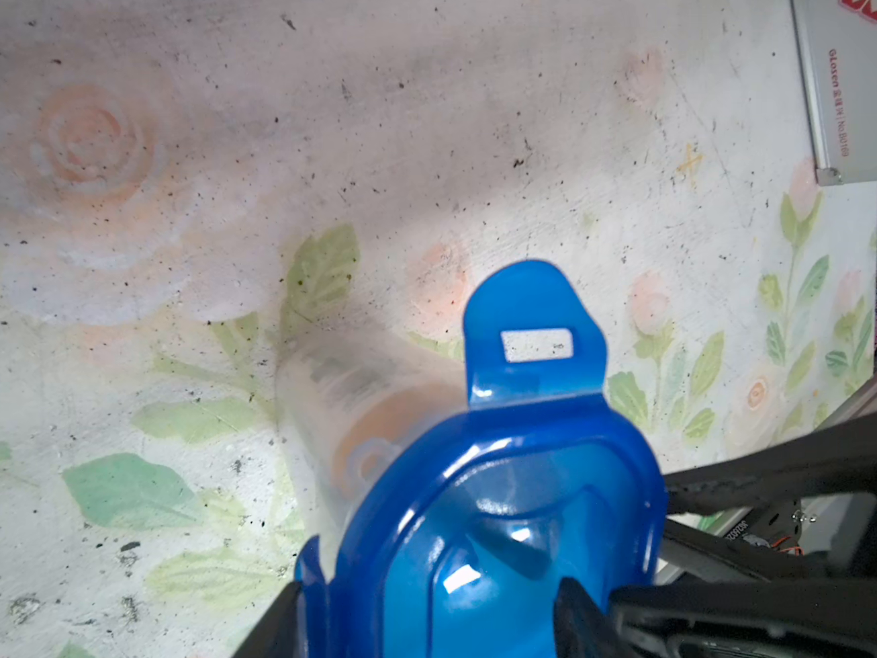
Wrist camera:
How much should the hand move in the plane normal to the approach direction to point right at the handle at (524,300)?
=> 18mm right, 55mm up
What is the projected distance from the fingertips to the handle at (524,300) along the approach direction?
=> 26mm
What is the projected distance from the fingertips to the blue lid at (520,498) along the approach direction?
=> 12mm
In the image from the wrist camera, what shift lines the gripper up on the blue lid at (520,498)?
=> 18mm right, 18mm up
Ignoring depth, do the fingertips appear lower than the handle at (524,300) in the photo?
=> yes
